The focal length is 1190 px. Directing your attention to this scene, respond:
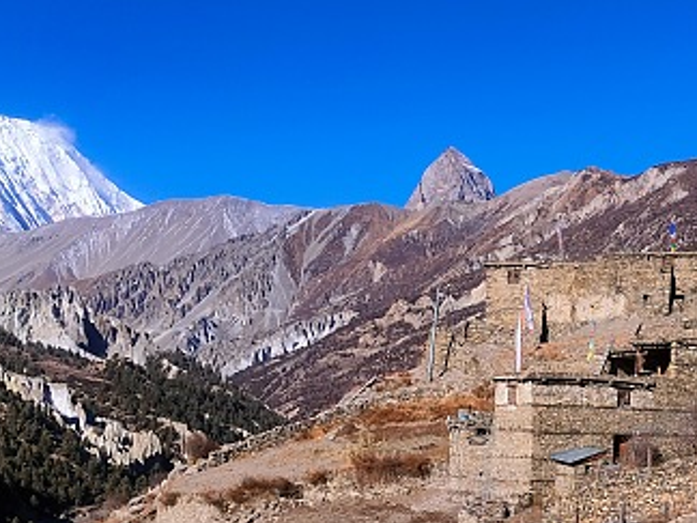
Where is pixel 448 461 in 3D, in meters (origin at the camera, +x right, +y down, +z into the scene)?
(2.32, 4.62, 27.39)

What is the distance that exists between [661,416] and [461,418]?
14.2ft

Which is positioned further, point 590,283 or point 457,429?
point 590,283

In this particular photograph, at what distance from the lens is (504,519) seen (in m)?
20.9

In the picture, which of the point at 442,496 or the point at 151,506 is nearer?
the point at 442,496

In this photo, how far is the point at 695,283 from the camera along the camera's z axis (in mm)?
37202

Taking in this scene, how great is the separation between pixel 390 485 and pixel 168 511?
5522 mm

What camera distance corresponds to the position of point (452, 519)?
22233 millimetres

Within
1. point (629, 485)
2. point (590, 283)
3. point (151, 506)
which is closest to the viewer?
point (629, 485)

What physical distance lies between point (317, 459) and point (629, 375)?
9927mm

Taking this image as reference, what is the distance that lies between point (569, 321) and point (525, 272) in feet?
8.10

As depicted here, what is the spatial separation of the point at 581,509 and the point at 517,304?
21690 mm

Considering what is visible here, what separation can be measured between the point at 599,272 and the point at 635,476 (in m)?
19.5

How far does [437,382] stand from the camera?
4102 centimetres

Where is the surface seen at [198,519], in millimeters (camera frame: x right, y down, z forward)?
(-3257, 5741, 27100)

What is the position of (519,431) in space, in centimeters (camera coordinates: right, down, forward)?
(340, 339, 2343)

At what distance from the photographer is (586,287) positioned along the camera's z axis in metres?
39.2

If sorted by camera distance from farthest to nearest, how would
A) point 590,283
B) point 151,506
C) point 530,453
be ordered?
1. point 590,283
2. point 151,506
3. point 530,453

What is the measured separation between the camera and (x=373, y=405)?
40884 mm

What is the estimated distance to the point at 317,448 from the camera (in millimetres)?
34401

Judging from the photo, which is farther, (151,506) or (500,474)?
(151,506)

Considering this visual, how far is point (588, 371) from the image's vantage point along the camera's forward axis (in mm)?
29598

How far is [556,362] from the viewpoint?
33.3m
